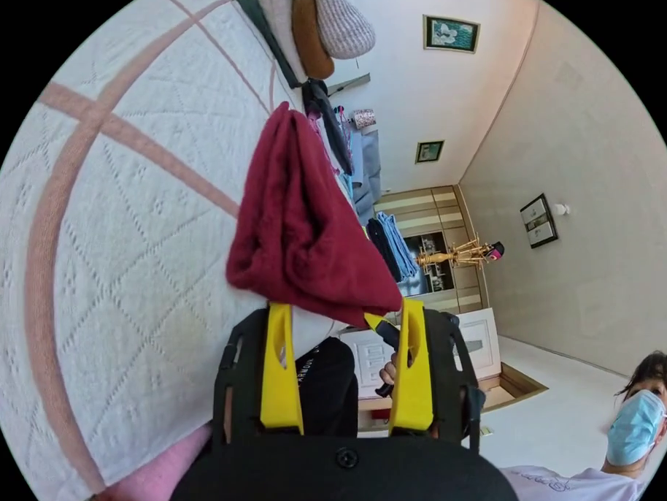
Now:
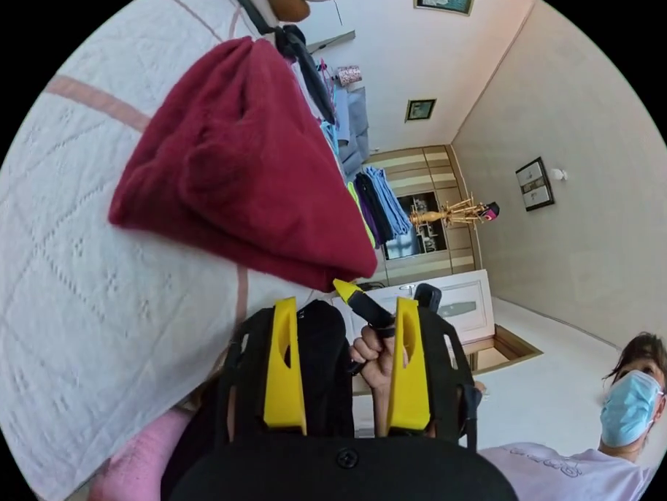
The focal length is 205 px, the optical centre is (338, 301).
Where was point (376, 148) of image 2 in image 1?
[388, 189]
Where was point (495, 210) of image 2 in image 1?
[500, 250]
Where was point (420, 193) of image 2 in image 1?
[429, 234]
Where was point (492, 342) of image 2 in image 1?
[498, 381]
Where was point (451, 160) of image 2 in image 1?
[458, 200]
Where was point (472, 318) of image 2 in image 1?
[478, 357]
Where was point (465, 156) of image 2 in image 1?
[472, 196]
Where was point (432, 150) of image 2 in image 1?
[440, 190]
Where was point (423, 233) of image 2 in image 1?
[431, 272]
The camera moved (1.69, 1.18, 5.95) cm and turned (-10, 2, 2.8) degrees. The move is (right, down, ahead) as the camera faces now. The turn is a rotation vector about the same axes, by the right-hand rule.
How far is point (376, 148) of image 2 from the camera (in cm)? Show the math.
Same point in image 1: (388, 189)
Lens distortion: too large to triangulate
Depth: about 375.6 cm
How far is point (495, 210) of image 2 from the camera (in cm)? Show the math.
Same point in image 1: (500, 250)
Lens distortion: too large to triangulate
Depth: about 173.6 cm
